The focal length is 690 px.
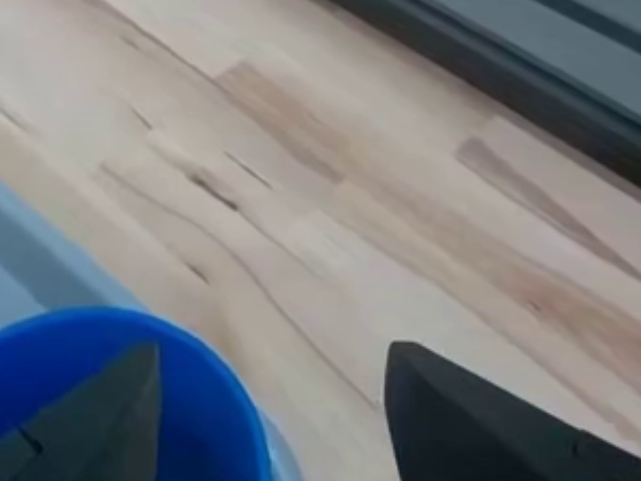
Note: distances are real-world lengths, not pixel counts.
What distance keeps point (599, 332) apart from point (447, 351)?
0.065 meters

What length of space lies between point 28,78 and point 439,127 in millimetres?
212

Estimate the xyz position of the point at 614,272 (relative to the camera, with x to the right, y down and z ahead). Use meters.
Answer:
(0.124, 0.014, 0.323)

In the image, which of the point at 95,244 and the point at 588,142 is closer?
the point at 95,244

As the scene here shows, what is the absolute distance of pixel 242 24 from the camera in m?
0.389

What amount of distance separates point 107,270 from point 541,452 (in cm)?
24.1

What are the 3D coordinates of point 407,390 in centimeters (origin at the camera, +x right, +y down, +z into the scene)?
(1.2, 2.1, 10.0)

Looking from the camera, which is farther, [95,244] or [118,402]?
[95,244]

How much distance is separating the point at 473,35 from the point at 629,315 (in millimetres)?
161

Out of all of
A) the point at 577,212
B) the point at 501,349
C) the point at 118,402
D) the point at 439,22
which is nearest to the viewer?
the point at 118,402

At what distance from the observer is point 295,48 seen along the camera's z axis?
1.254 ft

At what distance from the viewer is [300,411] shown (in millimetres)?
264

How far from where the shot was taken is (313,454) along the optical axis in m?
0.256

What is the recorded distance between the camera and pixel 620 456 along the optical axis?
75 mm

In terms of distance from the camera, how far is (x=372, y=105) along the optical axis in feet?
1.193

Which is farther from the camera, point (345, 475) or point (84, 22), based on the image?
point (84, 22)

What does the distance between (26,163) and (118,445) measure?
0.273 metres

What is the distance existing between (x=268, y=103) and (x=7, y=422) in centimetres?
22.1

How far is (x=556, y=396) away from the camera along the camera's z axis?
284mm

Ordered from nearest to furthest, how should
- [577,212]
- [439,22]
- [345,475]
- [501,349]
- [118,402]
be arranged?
[118,402]
[345,475]
[501,349]
[577,212]
[439,22]

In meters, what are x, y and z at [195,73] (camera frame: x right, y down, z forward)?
(-0.066, -0.088, 0.362)

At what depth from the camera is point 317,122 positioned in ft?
1.155

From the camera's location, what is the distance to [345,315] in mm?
291
